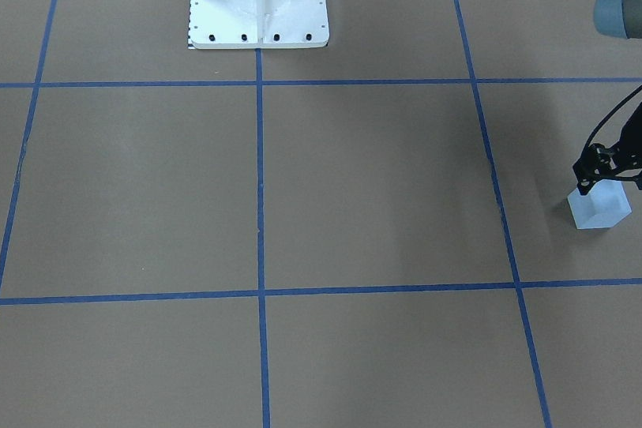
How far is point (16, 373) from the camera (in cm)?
77.1
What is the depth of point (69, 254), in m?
0.846
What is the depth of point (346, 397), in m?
0.778
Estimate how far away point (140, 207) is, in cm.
88.2
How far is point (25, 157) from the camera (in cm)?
91.2
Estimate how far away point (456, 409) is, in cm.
77.8
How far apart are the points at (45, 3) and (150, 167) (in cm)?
43.2
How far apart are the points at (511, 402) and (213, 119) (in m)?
0.657
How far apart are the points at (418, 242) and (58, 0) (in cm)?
82.7
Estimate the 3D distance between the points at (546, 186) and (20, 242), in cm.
86.6
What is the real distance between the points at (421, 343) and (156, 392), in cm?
39.1
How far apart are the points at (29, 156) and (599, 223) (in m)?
0.944
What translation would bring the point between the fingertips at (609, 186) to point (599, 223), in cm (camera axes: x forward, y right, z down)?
3.8, 0.6, 5.7
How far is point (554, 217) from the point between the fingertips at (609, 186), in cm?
10.0
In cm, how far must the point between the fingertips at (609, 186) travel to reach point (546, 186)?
10.8
